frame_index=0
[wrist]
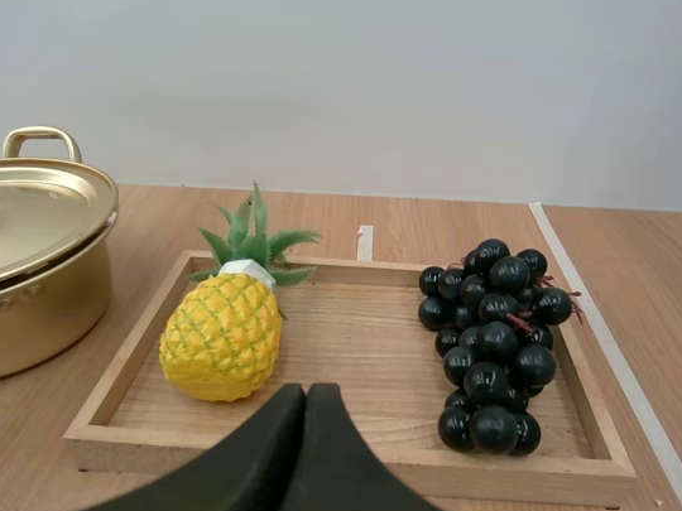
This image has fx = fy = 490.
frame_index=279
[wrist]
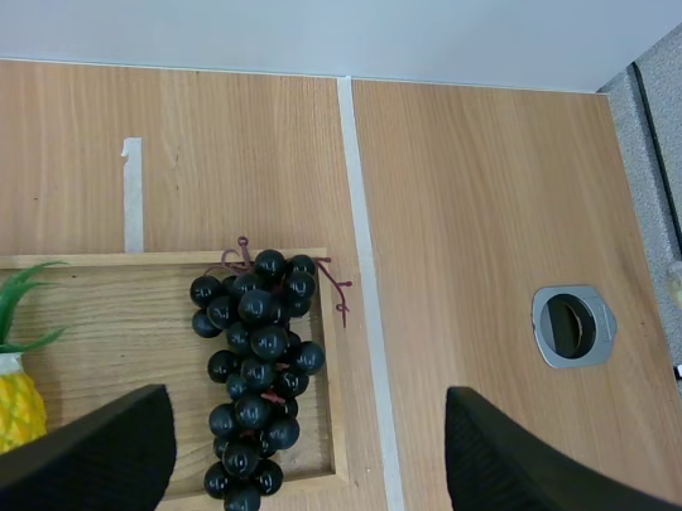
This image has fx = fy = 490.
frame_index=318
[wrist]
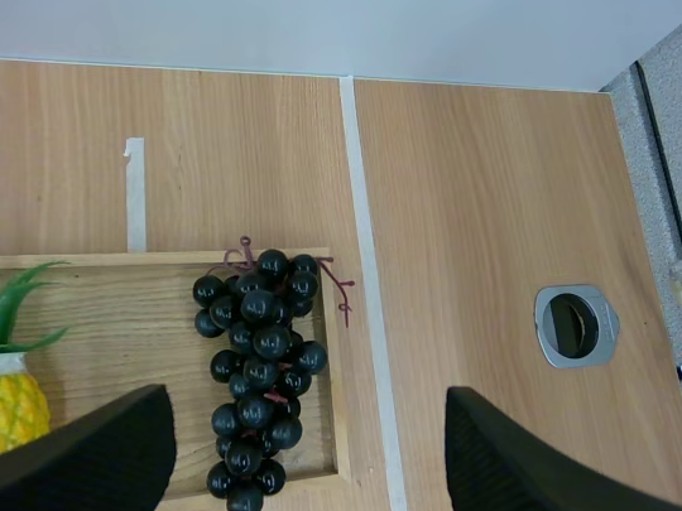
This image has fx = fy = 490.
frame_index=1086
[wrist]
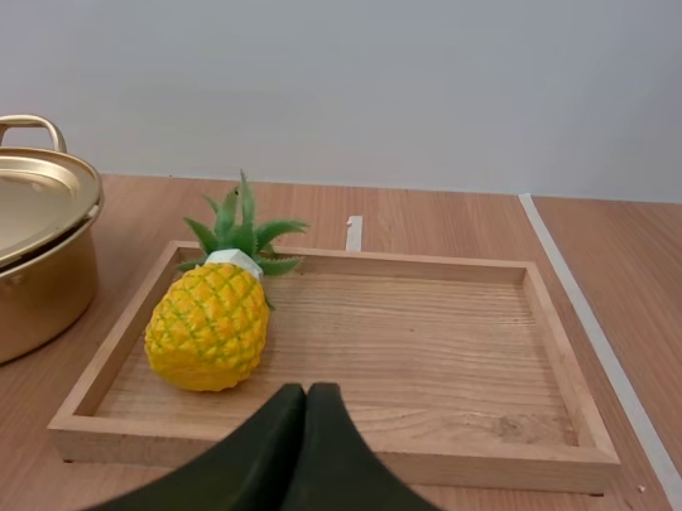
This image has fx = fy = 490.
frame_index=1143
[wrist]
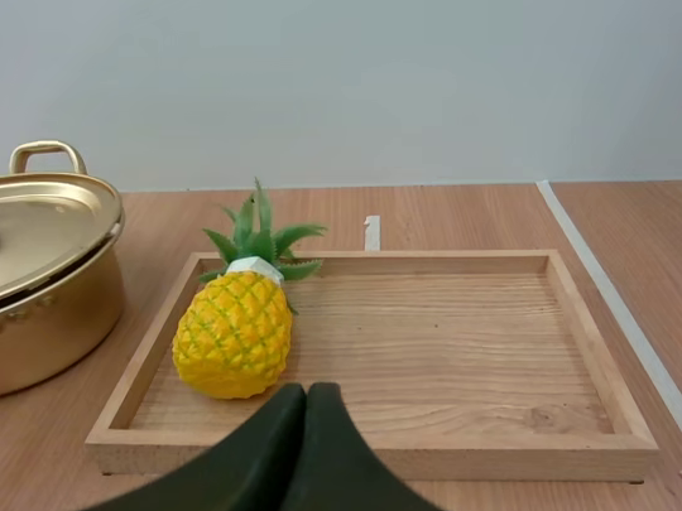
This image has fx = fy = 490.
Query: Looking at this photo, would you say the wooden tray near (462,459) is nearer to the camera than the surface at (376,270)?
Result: yep
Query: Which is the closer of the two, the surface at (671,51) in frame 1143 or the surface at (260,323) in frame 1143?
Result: the surface at (260,323) in frame 1143
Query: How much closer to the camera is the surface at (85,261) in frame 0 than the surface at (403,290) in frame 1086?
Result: 1.9 inches
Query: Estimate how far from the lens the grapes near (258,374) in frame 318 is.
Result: 11.2 inches
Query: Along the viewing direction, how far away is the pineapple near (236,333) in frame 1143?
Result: 9.2 inches
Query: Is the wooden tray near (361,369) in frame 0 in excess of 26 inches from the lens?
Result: nope
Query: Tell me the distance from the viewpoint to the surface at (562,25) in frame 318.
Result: 14.8 inches
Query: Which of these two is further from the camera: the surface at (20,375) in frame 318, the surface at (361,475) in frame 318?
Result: the surface at (361,475) in frame 318
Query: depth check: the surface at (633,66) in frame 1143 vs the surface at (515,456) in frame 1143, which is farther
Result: the surface at (633,66) in frame 1143
